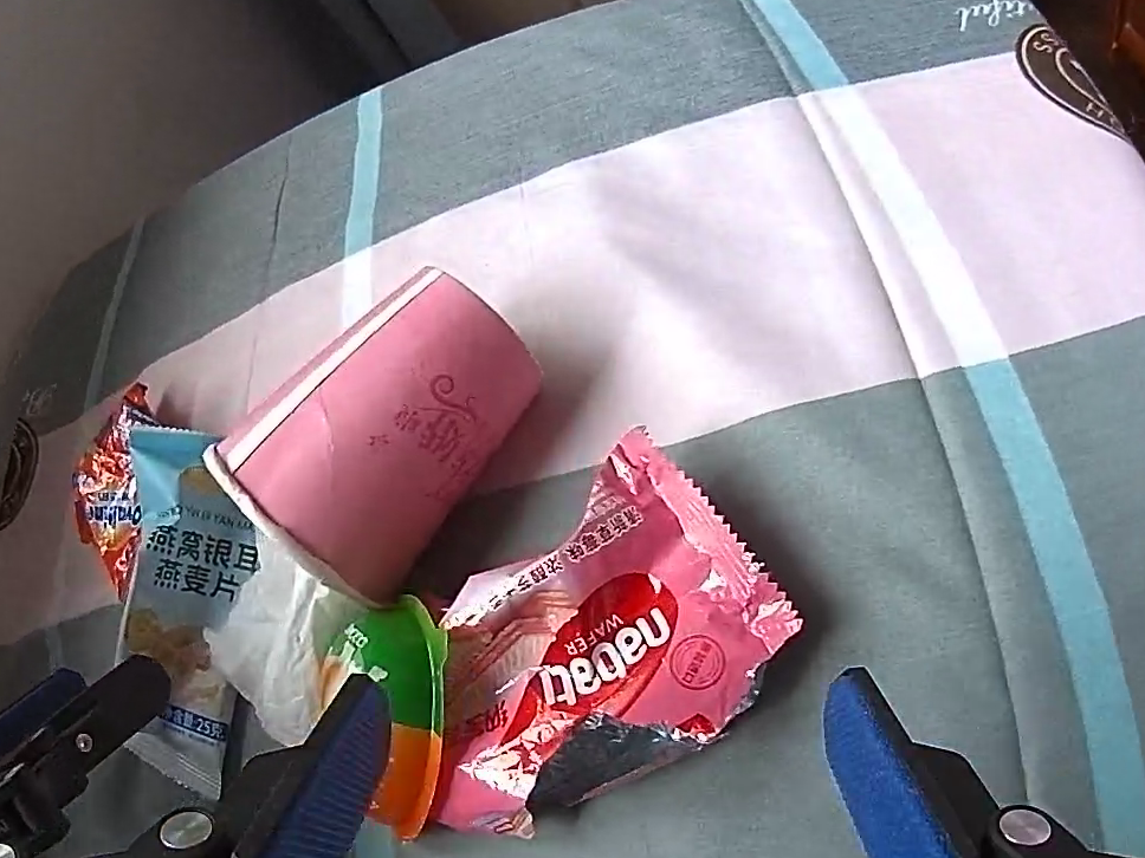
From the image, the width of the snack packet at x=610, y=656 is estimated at 6.3 centimeters.
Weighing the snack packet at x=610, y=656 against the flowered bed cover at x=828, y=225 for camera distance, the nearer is the snack packet.
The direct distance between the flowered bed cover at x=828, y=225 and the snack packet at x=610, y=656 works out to 15.3 centimeters.
